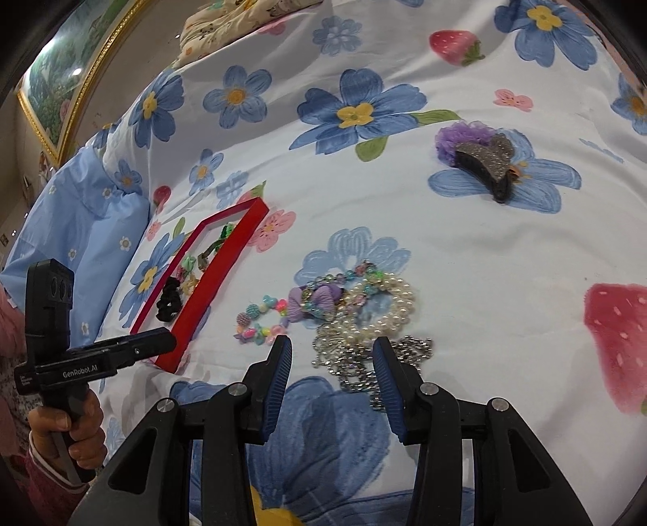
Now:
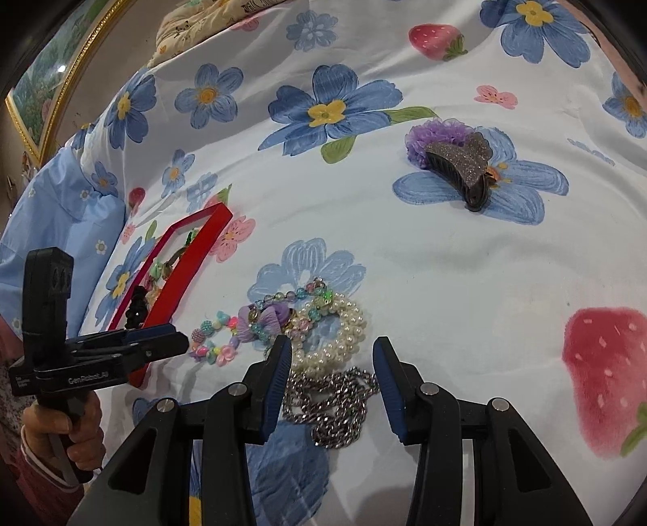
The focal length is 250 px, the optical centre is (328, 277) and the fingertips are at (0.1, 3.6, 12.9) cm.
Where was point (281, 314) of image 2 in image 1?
[334, 293]
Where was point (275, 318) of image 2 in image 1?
[329, 296]
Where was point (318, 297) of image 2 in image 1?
[371, 275]
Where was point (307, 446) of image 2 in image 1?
[366, 411]
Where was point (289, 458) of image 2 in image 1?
[349, 424]
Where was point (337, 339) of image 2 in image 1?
[390, 311]
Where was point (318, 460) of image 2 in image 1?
[377, 423]
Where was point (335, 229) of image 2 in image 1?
[378, 219]
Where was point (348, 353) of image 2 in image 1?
[401, 323]
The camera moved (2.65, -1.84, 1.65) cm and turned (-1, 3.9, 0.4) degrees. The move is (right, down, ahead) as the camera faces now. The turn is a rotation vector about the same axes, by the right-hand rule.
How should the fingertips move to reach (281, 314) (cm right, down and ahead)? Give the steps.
Match in image 1: (334, 293)
Lens distortion: small
Without the rotation = (334, 293) rotated by (1, -3.9, -0.4) degrees = (317, 289)
Disparity in x = 317 - 281 = 36 px
Pixels from centre = 317 - 328 = -11 px
Depth = (focal length · move right - pixels from centre · move ahead) / disparity = (250 · 2.65 - (-11) · 1.65) / 36 = (662.5 - (-18.15)) / 36 = 680.65 / 36 = 18.9 cm
Right of the camera = (x - centre x) · depth / focal length = (281 - 328) · 18.9 / 250 = -3.6 cm
Down from the camera = (y - centre y) · depth / focal length = (314 - 277) · 18.9 / 250 = 2.8 cm
From the fingertips = (right, down, depth) - fingertips = (-3.6, 2.8, 18.9) - (0.1, 3.6, 12.9) = (-3.7, -0.8, 6.0) cm
Between the fingers? no
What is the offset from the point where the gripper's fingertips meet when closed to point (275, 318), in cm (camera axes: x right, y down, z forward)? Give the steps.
Match in image 1: (329, 296)
Lens distortion: small
Without the rotation = (329, 296) rotated by (1, -3.9, -0.4) degrees = (312, 292)
Disparity in x = 312 - 275 = 37 px
Pixels from centre = 312 - 328 = -16 px
Depth = (focal length · move right - pixels from centre · move ahead) / disparity = (250 · 2.65 - (-16) · 1.65) / 37 = (662.5 - (-26.4)) / 37 = 688.9 / 37 = 18.6 cm
Right of the camera ≈ -4.1 cm
Down from the camera ≈ 3.1 cm
From the fingertips = (right, down, depth) - fingertips = (-4.1, 3.1, 18.6) - (0.1, 3.6, 12.9) = (-4.2, -0.5, 5.7) cm
Between the fingers? no
